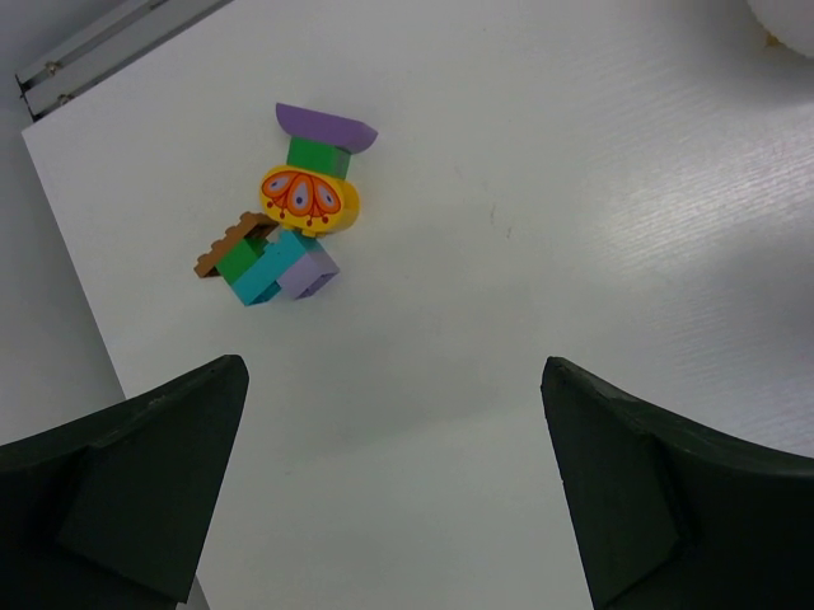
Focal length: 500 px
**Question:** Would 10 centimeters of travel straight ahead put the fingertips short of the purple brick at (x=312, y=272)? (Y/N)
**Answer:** Y

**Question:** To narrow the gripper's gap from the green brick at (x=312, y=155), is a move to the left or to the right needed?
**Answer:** left

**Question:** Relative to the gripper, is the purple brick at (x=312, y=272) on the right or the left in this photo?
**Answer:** left

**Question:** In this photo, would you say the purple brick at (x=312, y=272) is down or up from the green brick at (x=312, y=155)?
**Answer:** down

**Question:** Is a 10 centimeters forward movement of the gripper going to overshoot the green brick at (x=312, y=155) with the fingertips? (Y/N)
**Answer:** N

